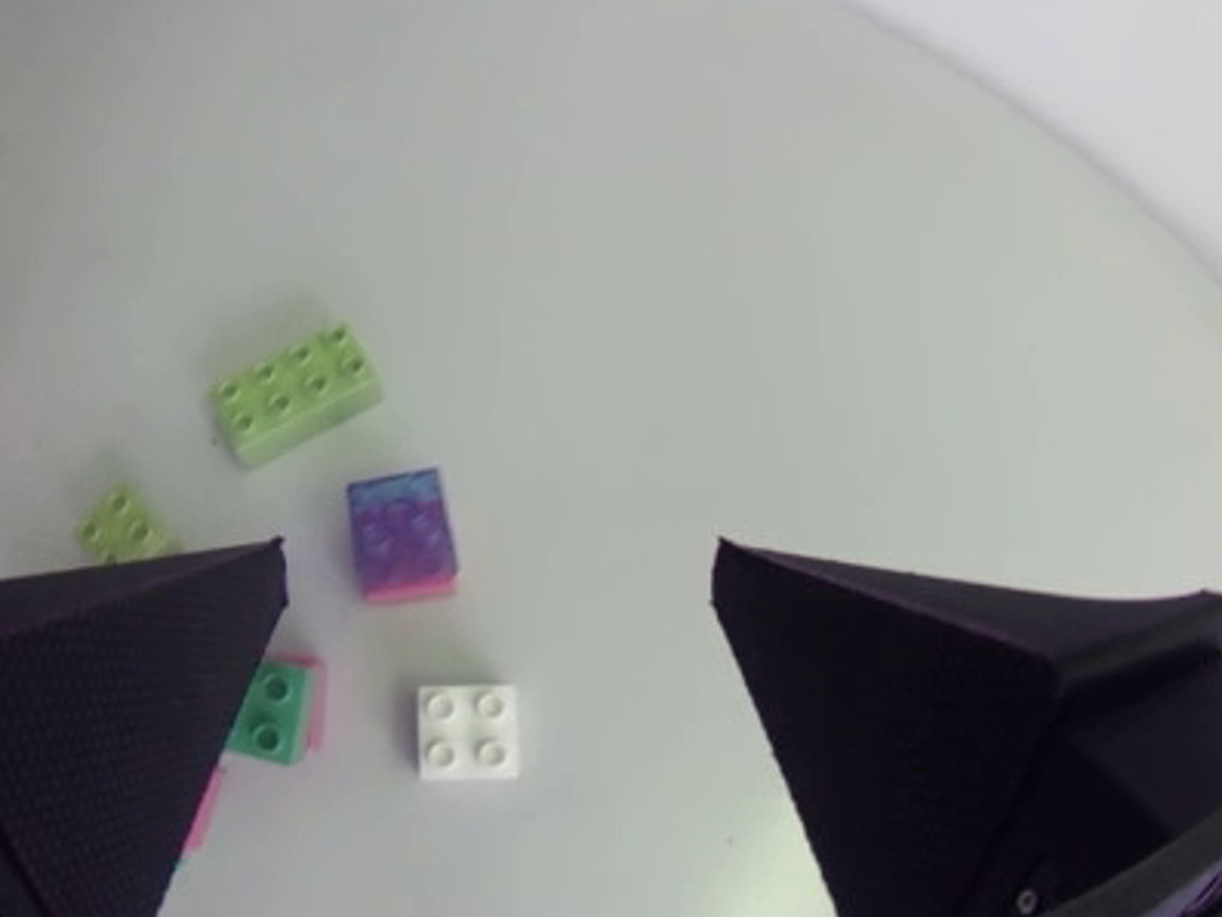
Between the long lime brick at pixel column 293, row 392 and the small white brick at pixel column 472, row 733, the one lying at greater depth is the long lime brick.
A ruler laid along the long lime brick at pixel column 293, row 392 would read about 64mm.
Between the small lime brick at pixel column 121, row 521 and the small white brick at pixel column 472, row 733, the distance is 148mm.
